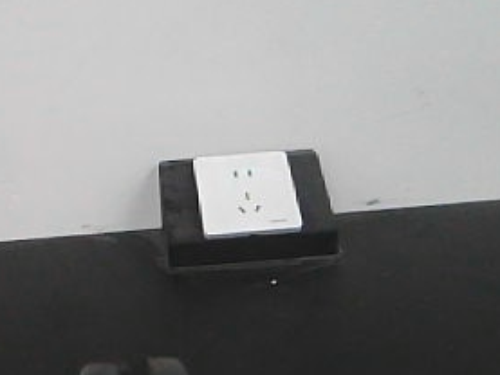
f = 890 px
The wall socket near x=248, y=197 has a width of 85 millimetres.
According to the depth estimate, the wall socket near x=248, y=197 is 779 millimetres from the camera.
